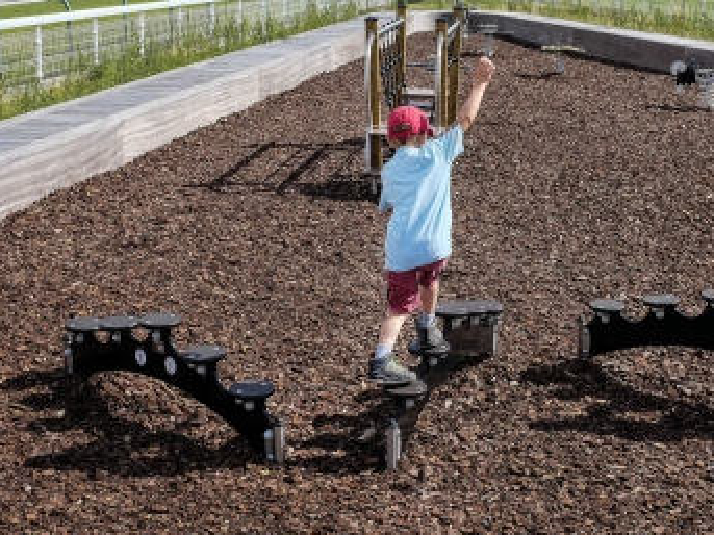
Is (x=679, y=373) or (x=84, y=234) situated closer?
(x=679, y=373)

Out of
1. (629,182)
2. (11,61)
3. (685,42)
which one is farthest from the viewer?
(685,42)

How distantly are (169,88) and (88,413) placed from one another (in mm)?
7741

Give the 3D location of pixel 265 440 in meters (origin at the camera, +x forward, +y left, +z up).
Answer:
(4.81, 0.34, -0.65)

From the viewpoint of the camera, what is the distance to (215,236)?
8.22m

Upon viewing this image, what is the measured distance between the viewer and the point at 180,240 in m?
8.09

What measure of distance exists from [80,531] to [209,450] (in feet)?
2.58

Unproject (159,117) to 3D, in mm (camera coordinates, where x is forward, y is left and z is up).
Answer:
(11304, 1746, 1328)

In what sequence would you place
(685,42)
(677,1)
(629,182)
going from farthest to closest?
(677,1)
(685,42)
(629,182)

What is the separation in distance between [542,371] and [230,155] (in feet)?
19.1

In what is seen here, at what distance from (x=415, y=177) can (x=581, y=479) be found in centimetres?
145

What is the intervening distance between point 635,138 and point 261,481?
8.39 meters

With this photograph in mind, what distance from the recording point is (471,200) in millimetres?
9491

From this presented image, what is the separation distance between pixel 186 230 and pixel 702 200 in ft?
12.6

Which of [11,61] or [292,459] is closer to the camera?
[292,459]

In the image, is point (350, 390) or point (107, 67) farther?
point (107, 67)

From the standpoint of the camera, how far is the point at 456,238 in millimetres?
8294

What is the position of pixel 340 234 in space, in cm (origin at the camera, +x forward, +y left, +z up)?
(844, 11, 22)

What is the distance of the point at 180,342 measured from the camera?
20.3 feet

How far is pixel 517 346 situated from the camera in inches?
242

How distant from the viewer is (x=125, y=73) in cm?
1409

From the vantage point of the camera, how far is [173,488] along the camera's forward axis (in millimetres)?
4623

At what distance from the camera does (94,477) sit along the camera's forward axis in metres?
4.70
